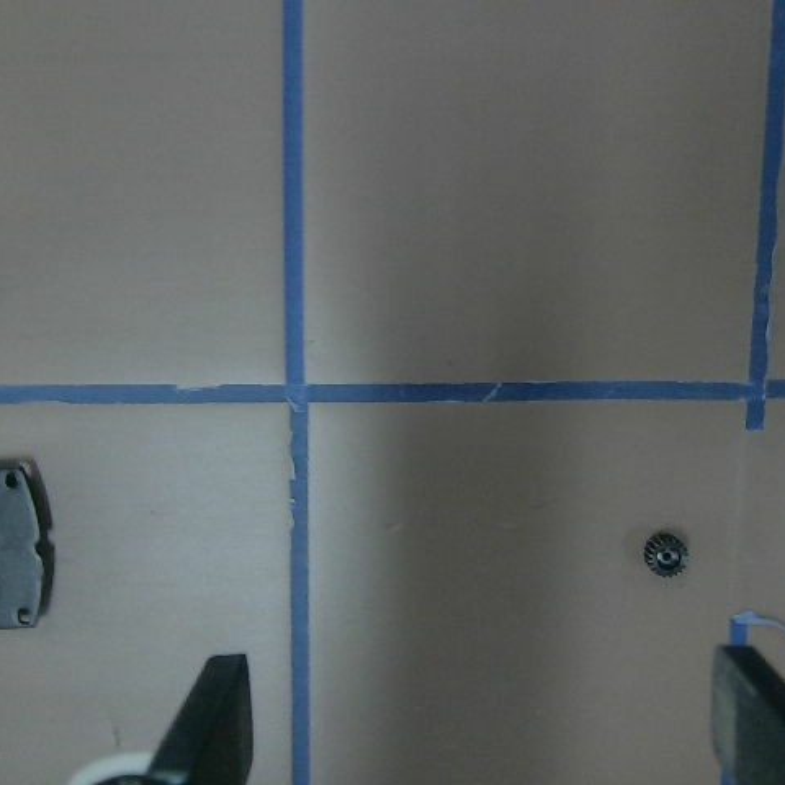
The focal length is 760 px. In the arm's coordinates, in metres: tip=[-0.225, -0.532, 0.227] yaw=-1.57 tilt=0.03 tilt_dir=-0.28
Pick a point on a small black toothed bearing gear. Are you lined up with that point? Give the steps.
Small black toothed bearing gear: at (664, 548)
Where the gripper would land: (439, 463)
Error right in the picture ≈ 0.119 m
Error up in the picture ≈ -0.048 m
Picture right, in the arm's axes = (cos(yaw), sin(yaw)) = (cos(-1.57), sin(-1.57)) = (0.001, -1.000)
Picture up, in the arm's axes = (-sin(yaw), cos(yaw)) = (1.000, 0.001)
Move = error right * picture right + error up * picture up = 0.119 * (0.001, -1.000) + (-0.048) * (1.000, 0.001) = (-0.048, -0.119) m
Goal = tip + move = (-0.225, -0.532) + (-0.048, -0.119) = (-0.273, -0.651) m
Distance to move = sqrt((-0.048)^2 + (-0.119)^2) = 0.128 m
Lined up (within 0.02 m)? 0.128 >= 0.02, so no
